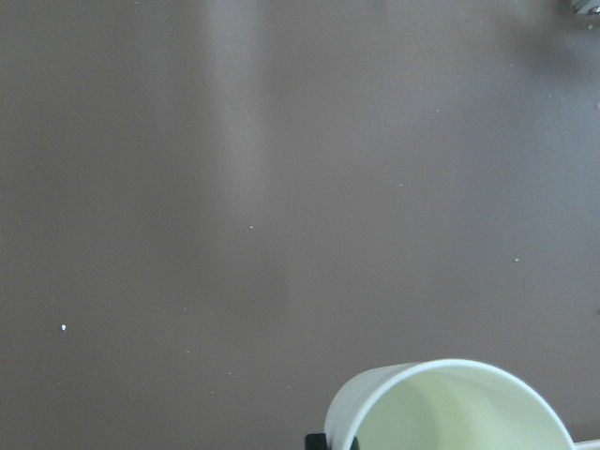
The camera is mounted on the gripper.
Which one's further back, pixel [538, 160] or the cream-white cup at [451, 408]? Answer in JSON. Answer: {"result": "pixel [538, 160]"}
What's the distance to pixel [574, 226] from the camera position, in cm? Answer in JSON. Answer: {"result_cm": 33.3}
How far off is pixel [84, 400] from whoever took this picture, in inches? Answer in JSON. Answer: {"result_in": 10.7}
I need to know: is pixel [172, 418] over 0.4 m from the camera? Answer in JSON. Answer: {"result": false}
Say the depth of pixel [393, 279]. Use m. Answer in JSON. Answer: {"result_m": 0.309}
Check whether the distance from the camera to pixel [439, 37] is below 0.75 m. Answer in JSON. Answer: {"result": true}
